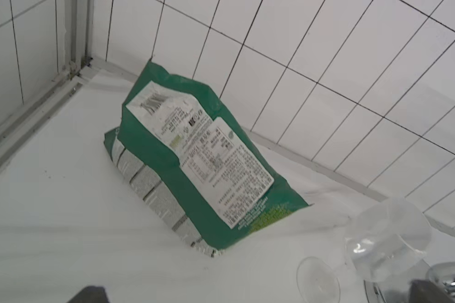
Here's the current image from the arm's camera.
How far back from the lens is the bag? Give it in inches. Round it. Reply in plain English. 14in, roughly.
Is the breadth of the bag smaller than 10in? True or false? true
